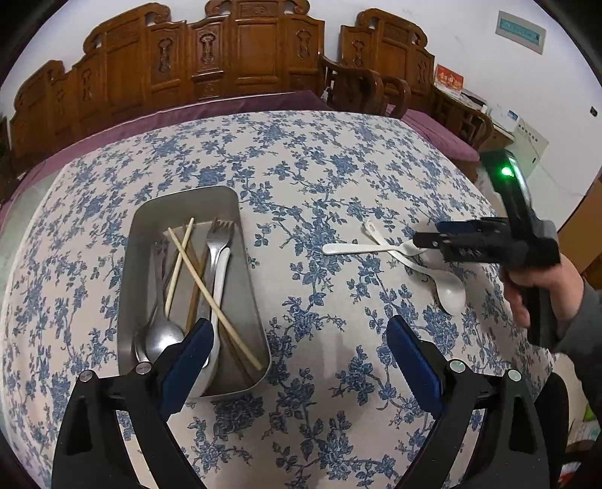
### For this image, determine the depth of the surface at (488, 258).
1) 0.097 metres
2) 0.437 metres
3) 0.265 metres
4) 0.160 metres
4) 0.160 metres

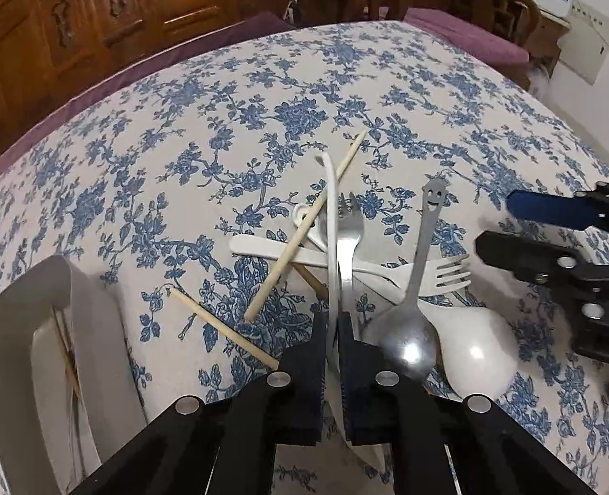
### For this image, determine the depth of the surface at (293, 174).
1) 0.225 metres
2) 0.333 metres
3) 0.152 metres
1) 0.225 metres

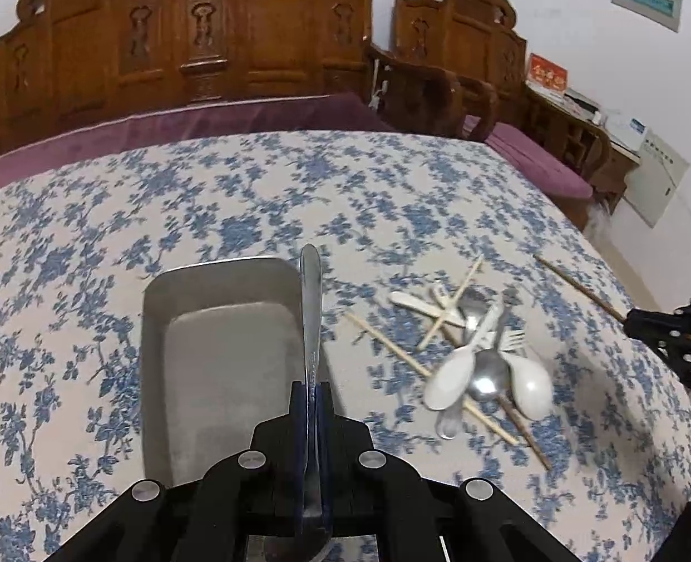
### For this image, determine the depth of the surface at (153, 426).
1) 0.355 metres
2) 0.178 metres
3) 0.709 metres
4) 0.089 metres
2) 0.178 metres

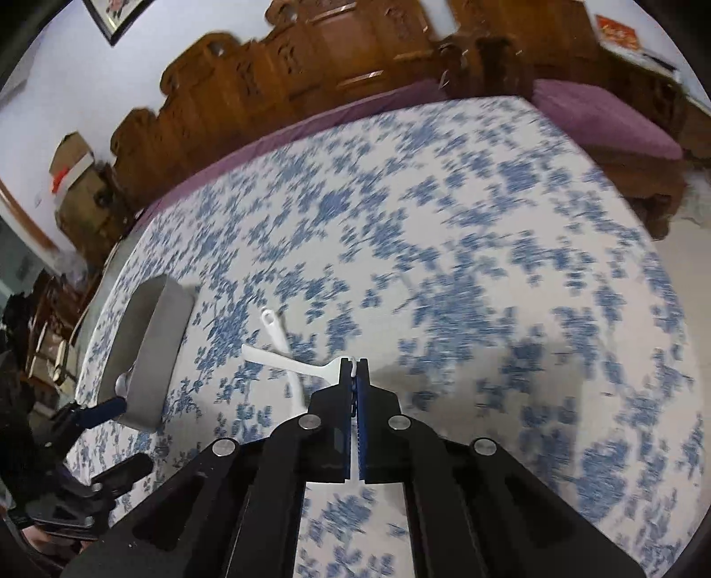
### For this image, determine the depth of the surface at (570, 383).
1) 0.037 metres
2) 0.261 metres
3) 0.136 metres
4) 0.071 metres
3) 0.136 metres

